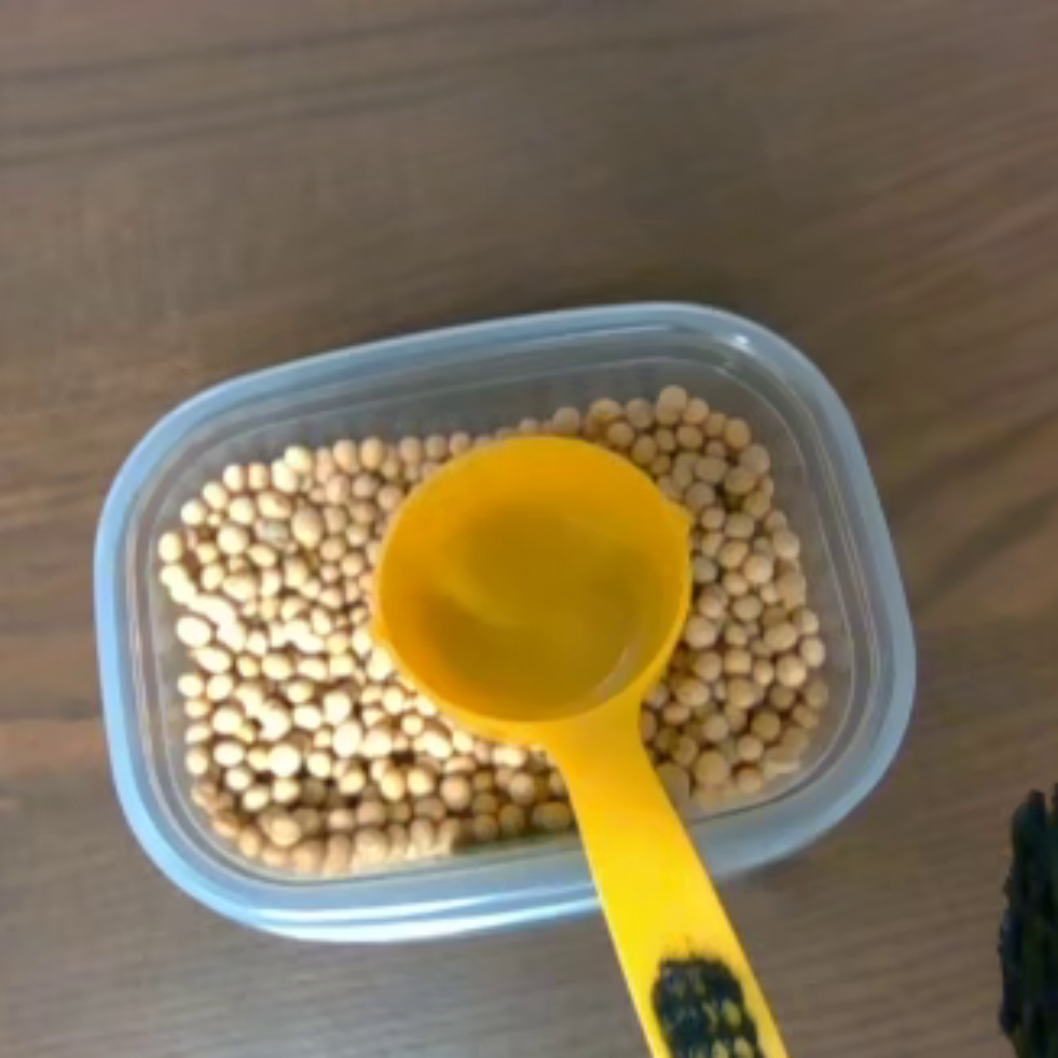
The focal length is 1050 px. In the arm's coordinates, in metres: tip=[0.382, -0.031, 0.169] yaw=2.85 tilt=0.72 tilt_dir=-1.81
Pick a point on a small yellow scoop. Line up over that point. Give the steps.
Small yellow scoop: at (535, 551)
Where the gripper would land: (473, 927)
Offset right in the picture ≈ 0.013 m
Offset up in the picture ≈ 0.080 m
Picture right, in the arm's axes = (cos(yaw), sin(yaw)) = (cos(2.85), sin(2.85)) = (-0.958, 0.287)
Picture up, in the arm's axes = (-sin(yaw), cos(yaw)) = (-0.287, -0.958)
Move = offset right * picture right + offset up * picture up = 0.013 * (-0.958, 0.287) + 0.080 * (-0.287, -0.958) = (-0.035, -0.073) m
New position = tip + move = (0.382, -0.031) + (-0.035, -0.073) = (0.347, -0.104) m
Length of the move = sqrt((-0.035)^2 + (-0.073)^2) = 0.081 m
Already lined up (within 0.02 m)? 0.081 >= 0.02, so no
